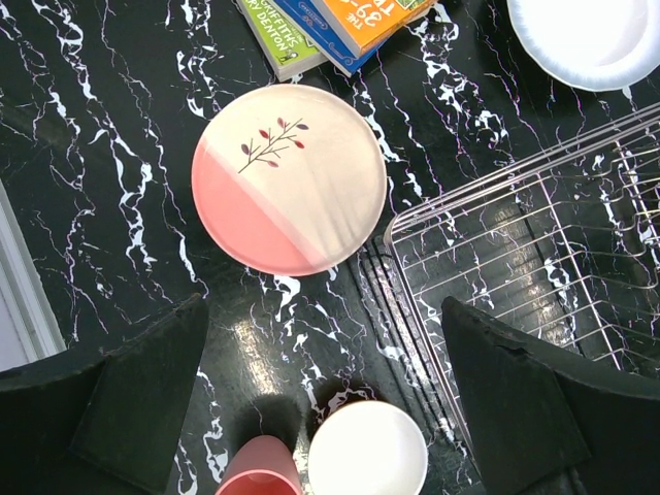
| closer to camera (the surface at (58, 388) vs the pink-and-cream plate located at (289, 194)) | surface at (58, 388) |
| the surface at (462, 334) distance from lens (cm) | 12.9 |
| depth to the surface at (341, 204) (cm) | 44.2 |
| depth to the surface at (106, 248) (cm) | 42.4 |
